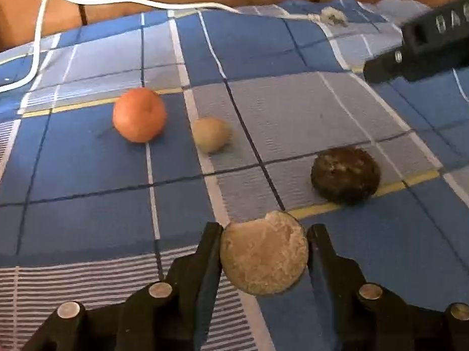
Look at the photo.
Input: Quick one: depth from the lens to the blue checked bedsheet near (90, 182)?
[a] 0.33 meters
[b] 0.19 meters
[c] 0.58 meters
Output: b
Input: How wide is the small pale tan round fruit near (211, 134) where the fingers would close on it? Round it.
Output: 0.03 meters
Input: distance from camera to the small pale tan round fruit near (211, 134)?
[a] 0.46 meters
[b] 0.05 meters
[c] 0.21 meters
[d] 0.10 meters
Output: c
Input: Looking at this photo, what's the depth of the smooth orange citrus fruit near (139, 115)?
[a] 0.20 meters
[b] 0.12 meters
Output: a
